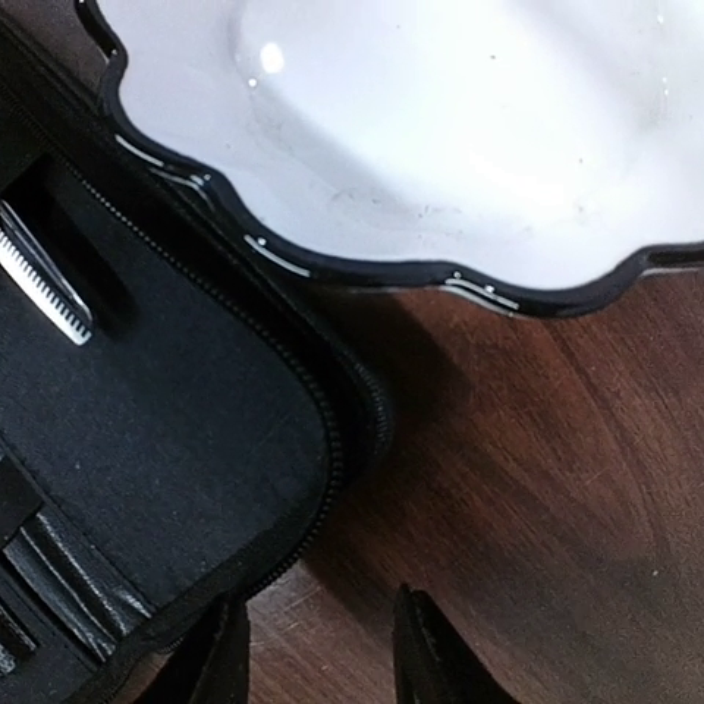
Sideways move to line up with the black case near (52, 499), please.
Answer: Left 0.074 metres
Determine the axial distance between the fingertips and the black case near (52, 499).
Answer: 0.031 metres
